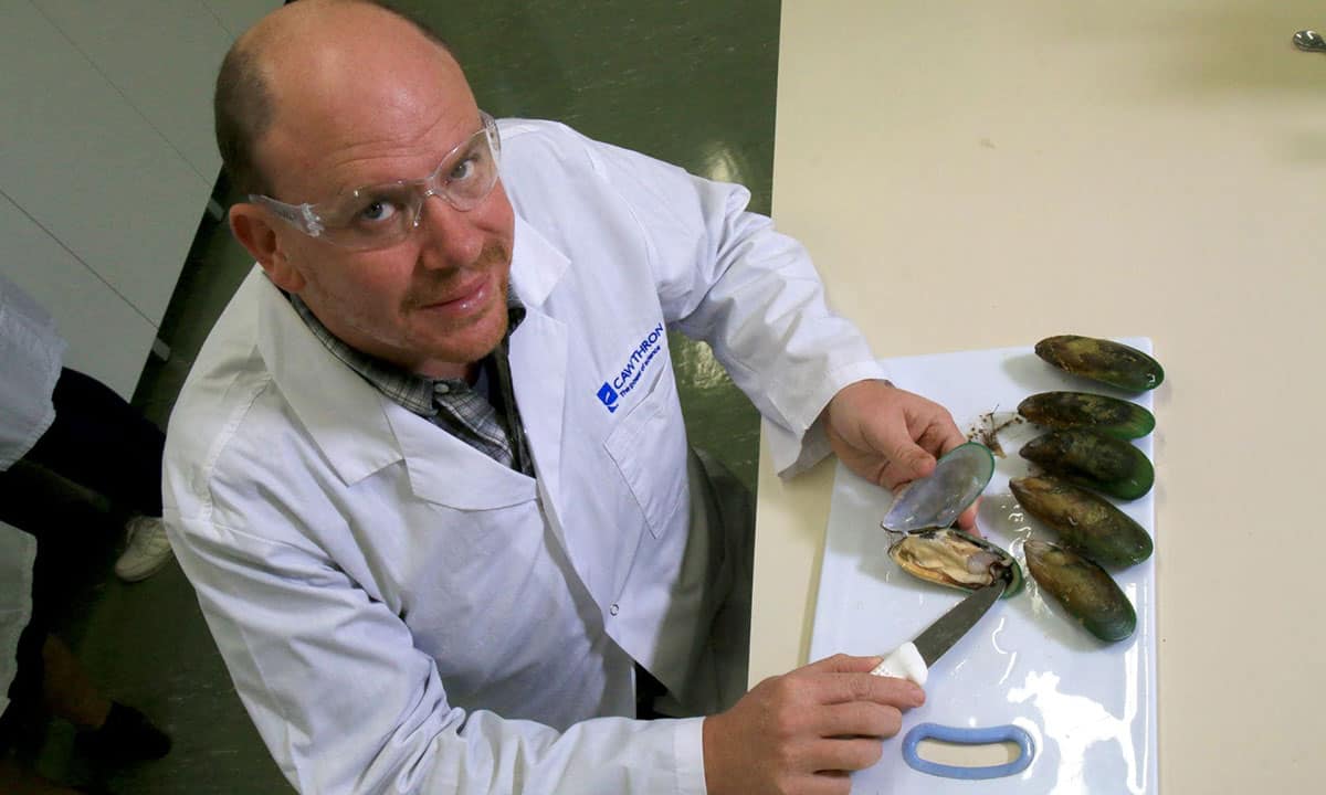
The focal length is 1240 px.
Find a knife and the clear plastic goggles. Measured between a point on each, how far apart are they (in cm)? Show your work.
Knife: pixel (937, 636), depth ≈ 77.0 cm
Clear plastic goggles: pixel (398, 197), depth ≈ 76.3 cm
Gap in the image plane ≈ 43.1 cm
Depth gap = 77.0 - 76.3 = 0.7 cm
Straight-line distance = sqrt(gap in the image plane^2 + depth gap^2) = sqrt(43.1^2 + 0.7^2) = 43.1 cm
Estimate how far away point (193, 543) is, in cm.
79.5
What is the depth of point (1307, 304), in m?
0.872
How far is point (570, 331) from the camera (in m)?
0.927
